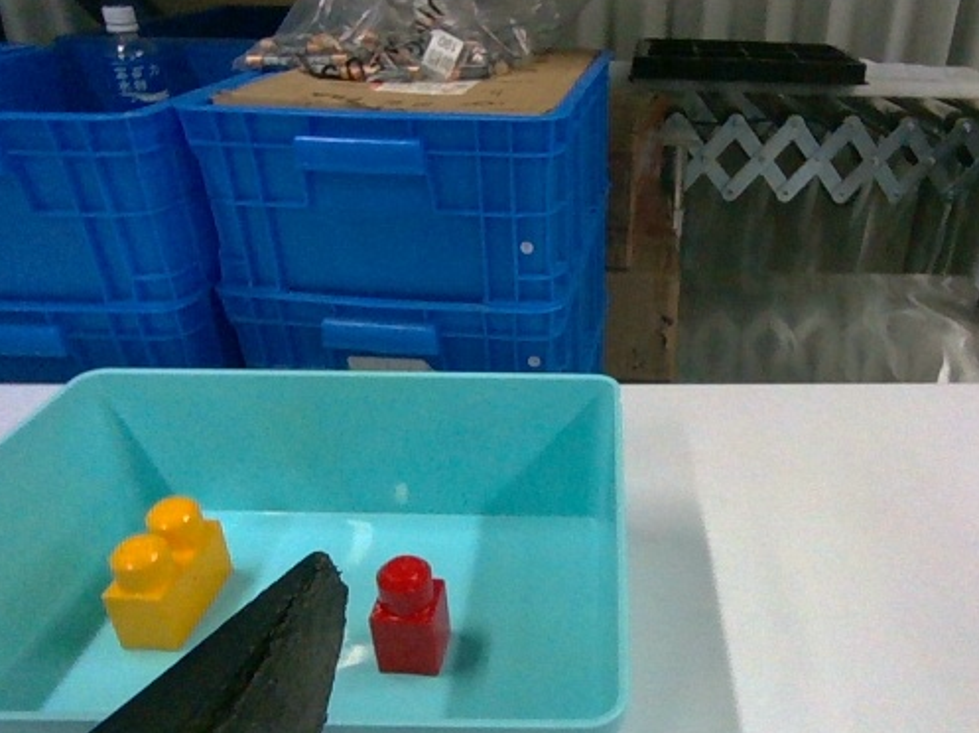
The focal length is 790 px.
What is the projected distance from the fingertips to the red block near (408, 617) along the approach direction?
7.5 in

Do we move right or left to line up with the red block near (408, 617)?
left

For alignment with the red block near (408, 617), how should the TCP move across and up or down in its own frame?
left by 3.9 in / down by 8.2 in

